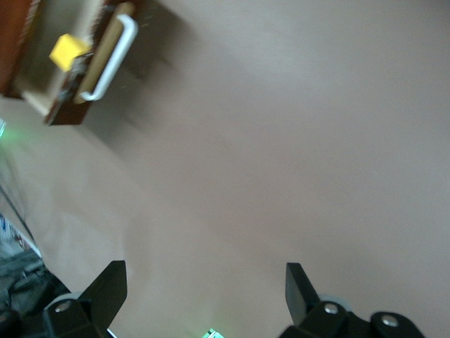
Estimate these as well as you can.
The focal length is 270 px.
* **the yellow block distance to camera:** 48.8 cm.
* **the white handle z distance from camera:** 47.0 cm.
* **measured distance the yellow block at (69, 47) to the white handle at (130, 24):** 12.3 cm.
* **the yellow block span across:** 6.5 cm.
